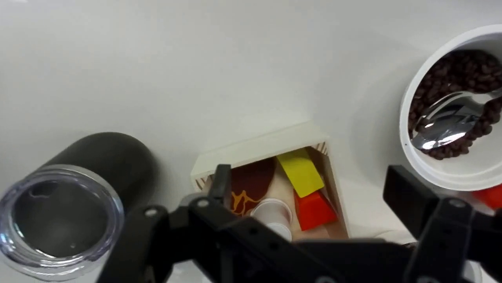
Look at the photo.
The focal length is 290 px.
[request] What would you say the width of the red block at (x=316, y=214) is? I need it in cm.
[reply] 3.6
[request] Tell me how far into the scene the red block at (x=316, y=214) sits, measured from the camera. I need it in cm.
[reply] 30.2
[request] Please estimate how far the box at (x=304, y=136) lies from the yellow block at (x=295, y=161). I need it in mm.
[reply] 30
